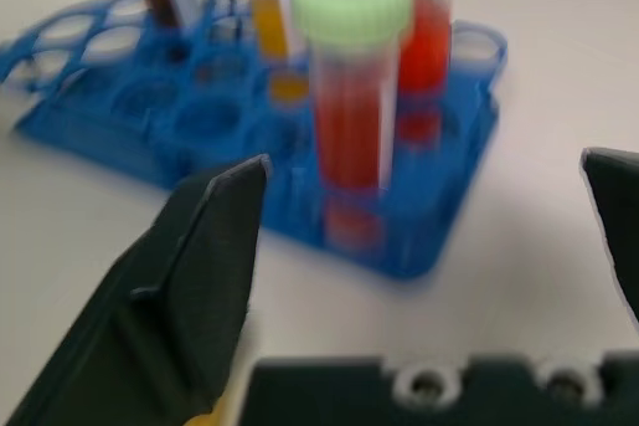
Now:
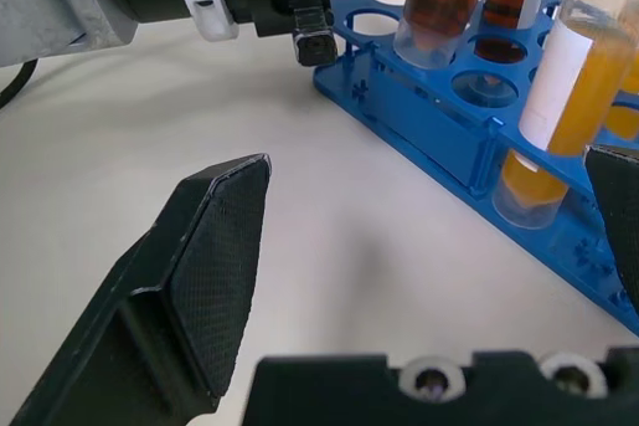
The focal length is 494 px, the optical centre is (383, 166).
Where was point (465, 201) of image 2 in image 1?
hidden
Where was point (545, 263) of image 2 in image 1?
hidden
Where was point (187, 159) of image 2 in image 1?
out of view
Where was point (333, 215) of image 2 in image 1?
[46, 265]
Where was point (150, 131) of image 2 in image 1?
out of view
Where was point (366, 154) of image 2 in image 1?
[79, 192]
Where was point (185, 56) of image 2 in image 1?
out of view
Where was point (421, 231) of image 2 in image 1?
hidden
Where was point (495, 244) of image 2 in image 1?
hidden
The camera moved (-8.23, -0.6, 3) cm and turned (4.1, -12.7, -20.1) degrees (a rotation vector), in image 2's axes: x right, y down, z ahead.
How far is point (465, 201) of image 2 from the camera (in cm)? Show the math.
Same point in image 1: hidden, so can't triangulate
Estimated depth ≈ 20.7 cm
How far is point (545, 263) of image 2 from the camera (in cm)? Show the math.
Same point in image 1: hidden, so can't triangulate
Estimated depth ≈ 19.1 cm
